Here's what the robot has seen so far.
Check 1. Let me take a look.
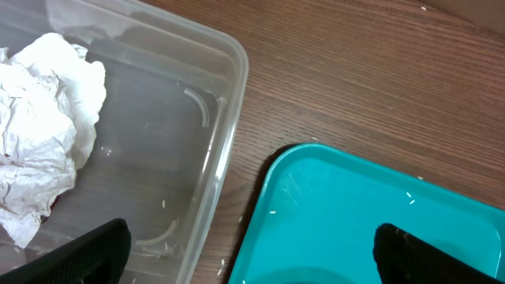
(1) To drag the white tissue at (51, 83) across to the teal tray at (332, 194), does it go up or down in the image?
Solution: down
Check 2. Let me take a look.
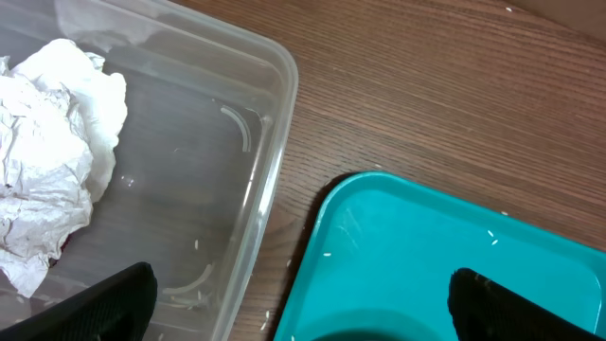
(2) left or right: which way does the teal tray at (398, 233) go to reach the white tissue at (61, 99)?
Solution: left
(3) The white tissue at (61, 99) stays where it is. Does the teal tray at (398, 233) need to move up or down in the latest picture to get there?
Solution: up
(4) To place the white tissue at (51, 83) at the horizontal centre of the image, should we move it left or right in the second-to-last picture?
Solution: right
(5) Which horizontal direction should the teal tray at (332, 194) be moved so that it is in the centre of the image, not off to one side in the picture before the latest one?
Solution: left
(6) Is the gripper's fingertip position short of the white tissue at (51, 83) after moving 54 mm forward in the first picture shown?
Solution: yep
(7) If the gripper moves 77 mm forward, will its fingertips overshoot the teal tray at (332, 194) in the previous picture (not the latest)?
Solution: nope
